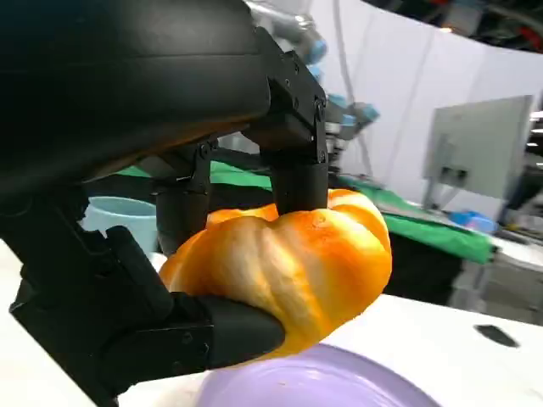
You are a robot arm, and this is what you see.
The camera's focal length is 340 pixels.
is the spot at [19, 360] closer than 40 centimetres to the camera
Answer:
yep
The plate at pixel [339, 386] is how far from the camera? Tell me briefly.
Answer:
It's roughly 29.1 centimetres from the lens.
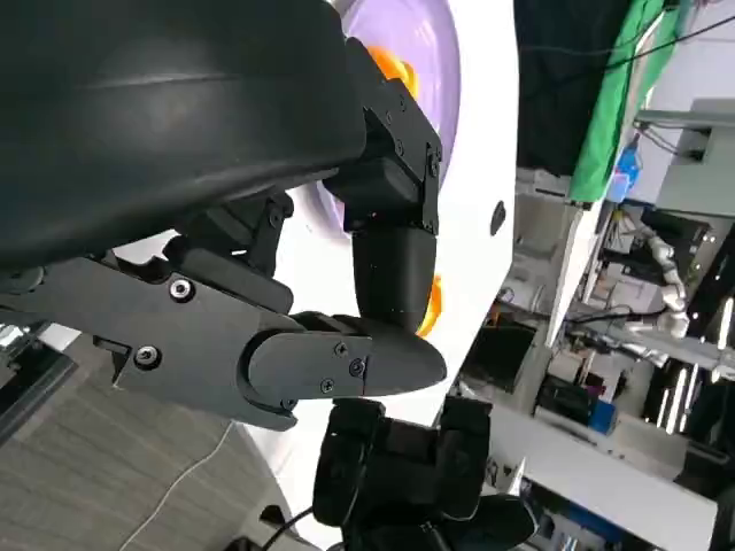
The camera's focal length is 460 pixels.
is the plate at pixel [431, 69] closer than 70 centimetres to the camera
Answer:
yep
The spot at [492, 77] is how far from the camera? Tell me briefly.
Answer:
It's roughly 54.3 centimetres from the lens.
